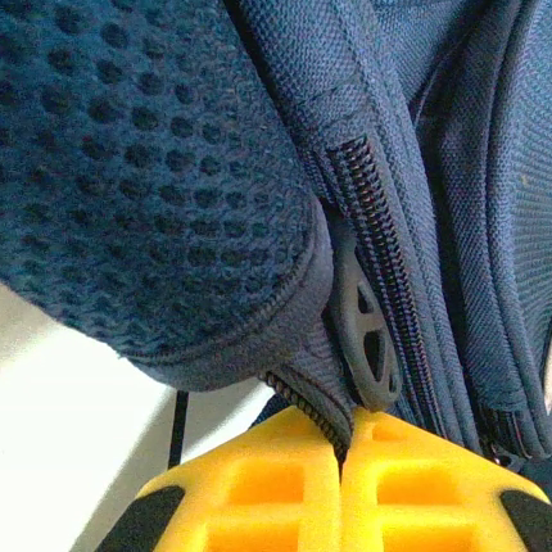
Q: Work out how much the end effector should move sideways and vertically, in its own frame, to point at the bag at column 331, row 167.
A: left by 0.002m, up by 0.049m
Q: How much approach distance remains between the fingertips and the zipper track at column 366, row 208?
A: about 0.007m
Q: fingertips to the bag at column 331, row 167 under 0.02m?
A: no
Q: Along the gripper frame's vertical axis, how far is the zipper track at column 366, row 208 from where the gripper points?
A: up by 0.041m
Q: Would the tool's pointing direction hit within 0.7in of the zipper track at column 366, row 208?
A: no
